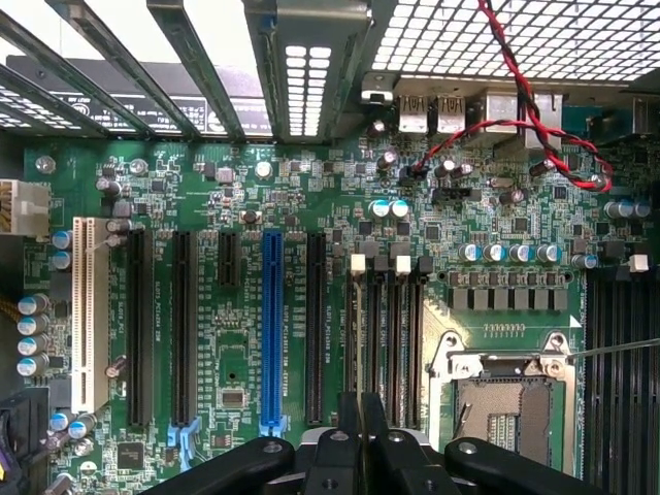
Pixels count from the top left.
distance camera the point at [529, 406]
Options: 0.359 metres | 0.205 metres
0.205 metres
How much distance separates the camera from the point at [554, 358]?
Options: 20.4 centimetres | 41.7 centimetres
20.4 centimetres
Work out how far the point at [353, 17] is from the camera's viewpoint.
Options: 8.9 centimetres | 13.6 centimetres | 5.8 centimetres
8.9 centimetres
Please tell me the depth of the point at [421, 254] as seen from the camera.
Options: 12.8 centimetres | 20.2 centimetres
20.2 centimetres
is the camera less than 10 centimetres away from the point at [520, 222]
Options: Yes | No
No
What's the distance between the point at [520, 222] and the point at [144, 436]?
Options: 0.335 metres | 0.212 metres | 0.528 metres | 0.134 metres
0.212 metres
